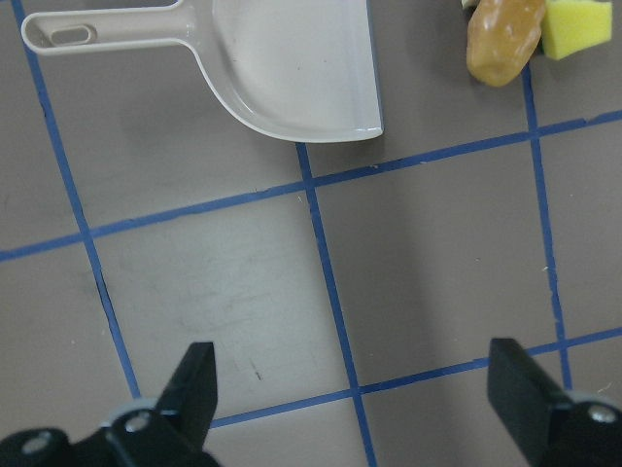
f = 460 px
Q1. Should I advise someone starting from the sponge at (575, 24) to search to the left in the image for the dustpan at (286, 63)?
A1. Yes

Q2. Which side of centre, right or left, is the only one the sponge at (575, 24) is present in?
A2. Right

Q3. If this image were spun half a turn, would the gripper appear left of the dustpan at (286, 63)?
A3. Yes

